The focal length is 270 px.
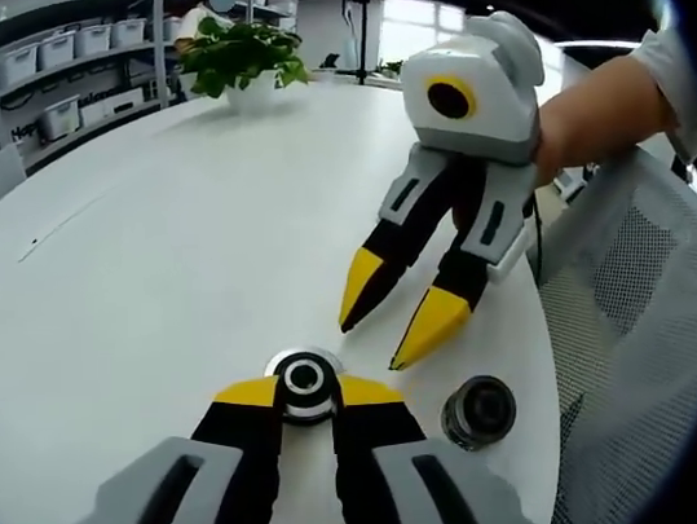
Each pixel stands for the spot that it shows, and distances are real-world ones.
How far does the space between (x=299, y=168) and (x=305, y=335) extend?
25.8 cm

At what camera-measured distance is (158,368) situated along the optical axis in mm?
129

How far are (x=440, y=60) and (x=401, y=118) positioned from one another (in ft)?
2.259

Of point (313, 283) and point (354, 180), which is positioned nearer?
point (313, 283)

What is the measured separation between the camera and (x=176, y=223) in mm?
239

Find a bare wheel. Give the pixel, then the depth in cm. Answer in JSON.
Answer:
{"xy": [477, 412], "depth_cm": 11.5}

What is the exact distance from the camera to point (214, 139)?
0.455 meters

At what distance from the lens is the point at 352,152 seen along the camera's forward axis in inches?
16.48

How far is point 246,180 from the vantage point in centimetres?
31.8

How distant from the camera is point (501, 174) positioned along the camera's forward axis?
0.124 meters

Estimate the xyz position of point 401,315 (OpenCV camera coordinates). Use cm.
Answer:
(3.7, 3.6, 18.4)

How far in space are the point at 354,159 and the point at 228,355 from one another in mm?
335

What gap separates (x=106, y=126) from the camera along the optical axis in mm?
1403

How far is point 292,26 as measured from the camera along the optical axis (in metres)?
3.191

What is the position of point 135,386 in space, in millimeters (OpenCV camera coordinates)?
(-125, 77, 115)

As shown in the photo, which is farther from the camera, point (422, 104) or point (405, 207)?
point (405, 207)

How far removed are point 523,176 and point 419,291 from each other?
0.373 ft

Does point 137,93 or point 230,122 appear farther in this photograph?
point 137,93
